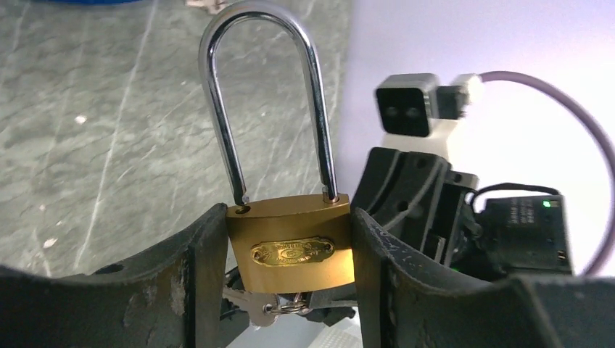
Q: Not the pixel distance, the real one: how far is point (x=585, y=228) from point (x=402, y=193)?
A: 0.534 m
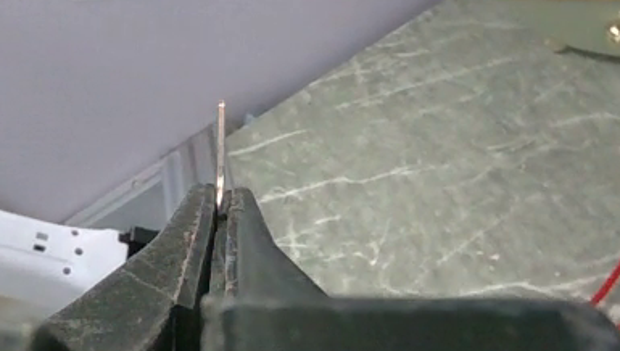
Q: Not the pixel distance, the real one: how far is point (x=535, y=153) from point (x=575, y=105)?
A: 0.054 m
